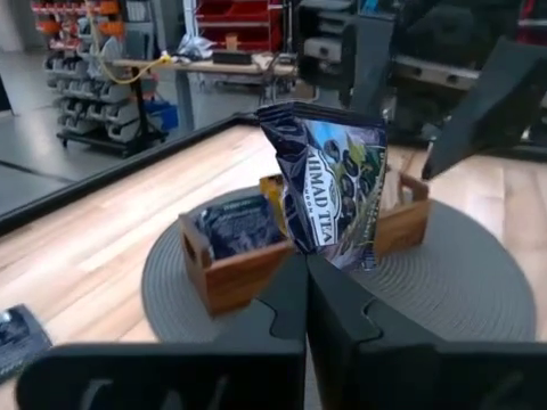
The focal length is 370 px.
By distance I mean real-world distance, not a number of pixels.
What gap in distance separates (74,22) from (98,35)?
313mm

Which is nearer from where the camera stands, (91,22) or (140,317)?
(140,317)

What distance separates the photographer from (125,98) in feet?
9.680

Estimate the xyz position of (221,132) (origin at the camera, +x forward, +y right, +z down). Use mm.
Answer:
(786, -110, -154)

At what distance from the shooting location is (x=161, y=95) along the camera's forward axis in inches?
142.54

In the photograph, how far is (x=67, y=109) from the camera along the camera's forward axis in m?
3.259

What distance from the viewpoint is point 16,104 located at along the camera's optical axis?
14.940 feet

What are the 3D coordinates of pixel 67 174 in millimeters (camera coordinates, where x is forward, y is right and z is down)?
(2838, -1594, -233)

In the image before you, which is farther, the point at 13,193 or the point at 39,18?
the point at 39,18

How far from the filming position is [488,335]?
0.284 metres

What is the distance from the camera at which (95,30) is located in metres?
2.585

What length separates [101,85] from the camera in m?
2.895

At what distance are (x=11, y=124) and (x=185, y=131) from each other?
8.086 feet

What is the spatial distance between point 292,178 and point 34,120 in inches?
203.19

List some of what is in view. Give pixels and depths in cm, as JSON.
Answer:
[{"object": "dark blue tea sachet", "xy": [328, 188], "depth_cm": 11.6}]

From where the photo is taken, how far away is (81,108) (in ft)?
10.364

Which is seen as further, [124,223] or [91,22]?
[91,22]
